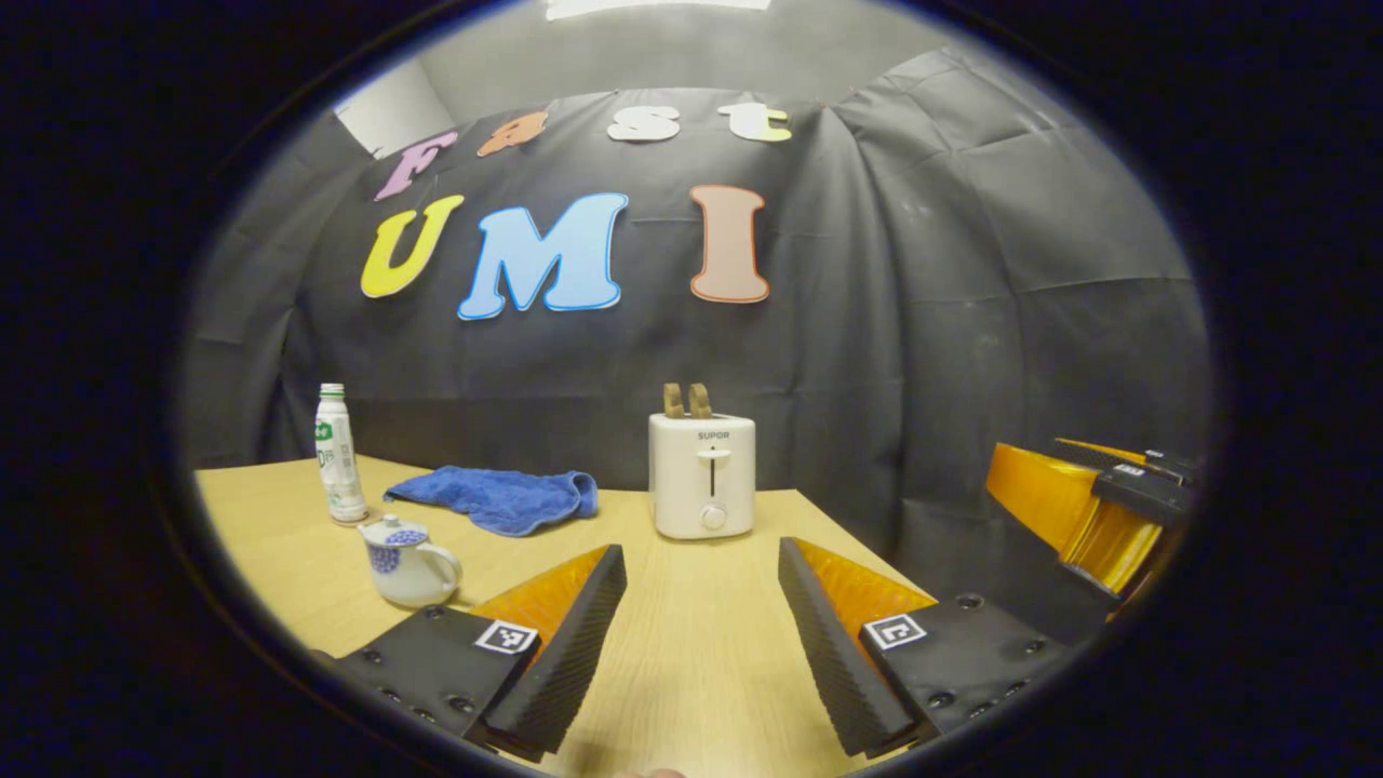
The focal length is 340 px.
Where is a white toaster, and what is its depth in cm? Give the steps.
Location: (698, 446)
Edges: (649, 476), (754, 476)
Span in the image = 754 − 649 = 105 px
True span ≈ 12.9 cm
Depth = focal length × true span / span in the image = 340 × 12.9 / 105 = 41.8 cm
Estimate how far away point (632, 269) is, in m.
0.64
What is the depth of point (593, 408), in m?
0.62
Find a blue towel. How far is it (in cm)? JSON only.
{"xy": [515, 500], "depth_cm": 43.8}
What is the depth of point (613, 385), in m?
0.63
